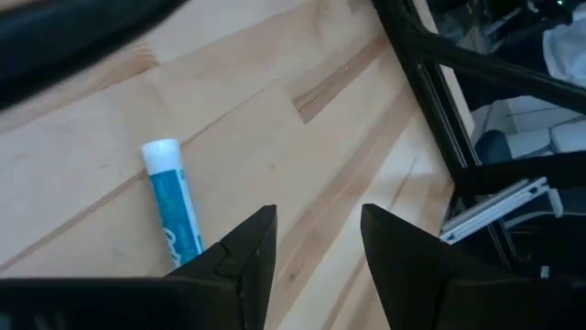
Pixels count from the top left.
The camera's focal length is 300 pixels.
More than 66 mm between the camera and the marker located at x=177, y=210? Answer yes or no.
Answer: yes
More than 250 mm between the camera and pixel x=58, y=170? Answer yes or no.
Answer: no
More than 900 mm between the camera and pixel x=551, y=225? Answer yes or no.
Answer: yes
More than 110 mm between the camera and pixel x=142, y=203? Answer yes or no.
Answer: yes
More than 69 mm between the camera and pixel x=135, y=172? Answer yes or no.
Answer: yes
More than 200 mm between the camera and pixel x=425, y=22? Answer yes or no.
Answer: yes
